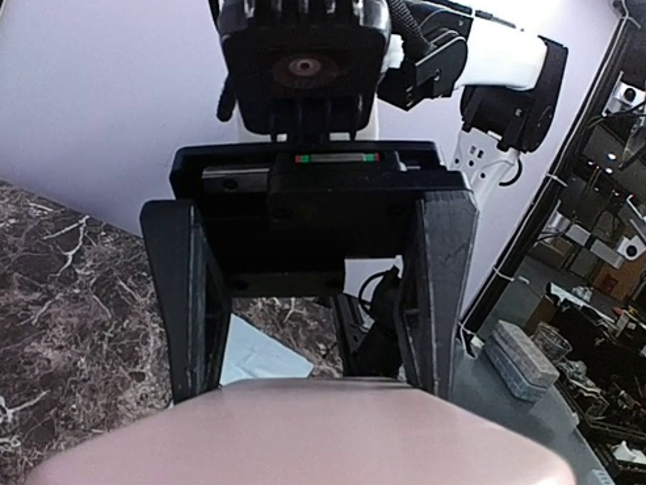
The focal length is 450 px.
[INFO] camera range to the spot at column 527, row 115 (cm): 40.0
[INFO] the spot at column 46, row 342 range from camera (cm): 36.5
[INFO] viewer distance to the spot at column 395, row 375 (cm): 57.4
